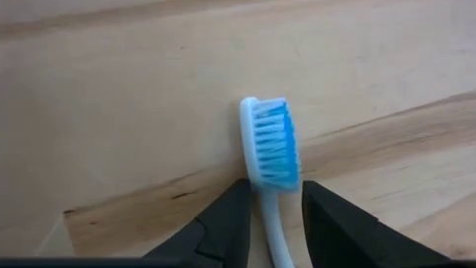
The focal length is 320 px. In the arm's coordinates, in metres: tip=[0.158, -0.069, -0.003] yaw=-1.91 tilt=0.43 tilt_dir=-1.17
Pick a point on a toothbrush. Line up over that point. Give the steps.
Toothbrush: pixel (267, 129)
Where the gripper would land: (277, 192)
Error right in the image ≈ -0.005 m
Error up in the image ≈ 0.021 m
Image right, in the arm's axes = (cos(yaw), sin(yaw)) = (cos(-1.91), sin(-1.91)) = (-0.333, -0.943)
Image up, in the arm's axes = (-sin(yaw), cos(yaw)) = (0.943, -0.333)
Move = error right · image right + error up · image up = -0.005 · (-0.333, -0.943) + 0.021 · (0.943, -0.333) = (0.021, -0.002) m
Target = tip + move = (0.158, -0.069) + (0.021, -0.002) = (0.179, -0.071) m
Length of the move = √(0.021² + (-0.002)²) = 0.021 m
Lined up before moving (within 0.02 m)? 0.021 ≥ 0.02, so no
